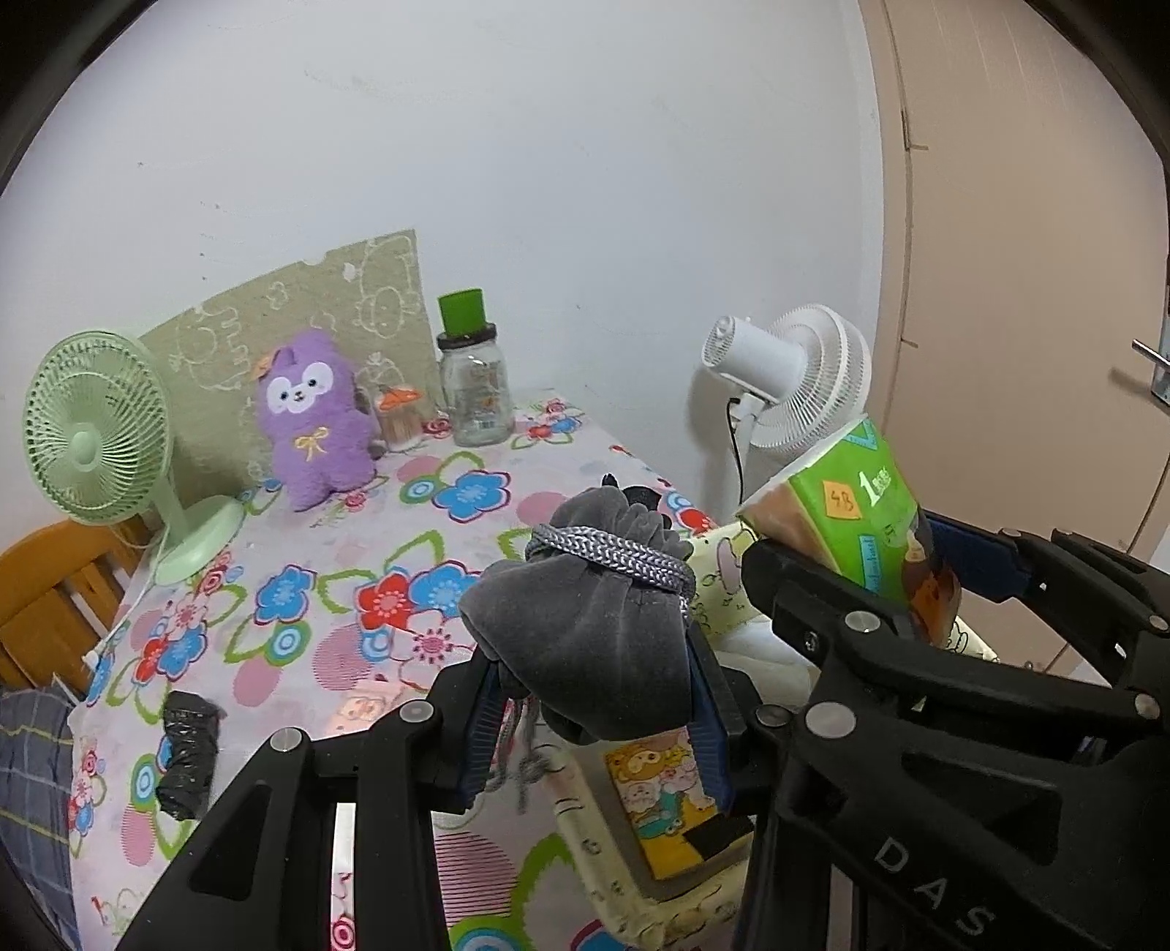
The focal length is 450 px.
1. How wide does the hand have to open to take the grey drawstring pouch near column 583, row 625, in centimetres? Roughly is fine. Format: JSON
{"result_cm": 5}
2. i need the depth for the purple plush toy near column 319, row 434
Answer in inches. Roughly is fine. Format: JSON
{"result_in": 17}
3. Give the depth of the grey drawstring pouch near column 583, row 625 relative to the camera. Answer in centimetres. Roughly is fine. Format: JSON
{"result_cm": 9}
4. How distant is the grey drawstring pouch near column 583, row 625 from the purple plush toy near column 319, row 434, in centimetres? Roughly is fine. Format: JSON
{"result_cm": 48}
